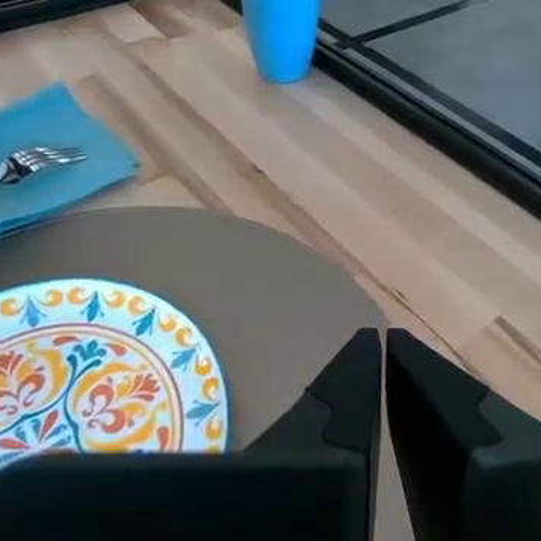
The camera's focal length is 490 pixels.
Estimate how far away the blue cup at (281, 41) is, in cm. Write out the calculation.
True span ~ 6.3 cm
Endpoints: (250, 41), (315, 41)
Apparent span = 315 - 250 = 65 px
Distance from the camera = focal length * true span / apparent span = 490 * 6.3 / 65 = 47.5 cm
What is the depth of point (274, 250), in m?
0.355
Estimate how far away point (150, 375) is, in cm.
27.9
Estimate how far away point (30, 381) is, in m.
0.273
